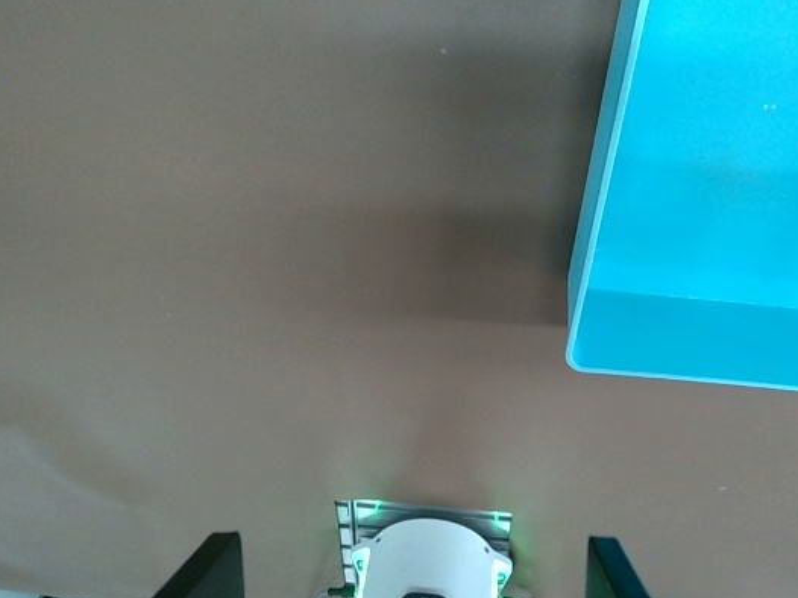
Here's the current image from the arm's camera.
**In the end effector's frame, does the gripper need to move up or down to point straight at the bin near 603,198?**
It's up.

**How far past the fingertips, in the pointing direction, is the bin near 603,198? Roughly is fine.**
About 18 centimetres.

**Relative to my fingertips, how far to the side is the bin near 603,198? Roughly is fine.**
I'd say 9 centimetres to the right.

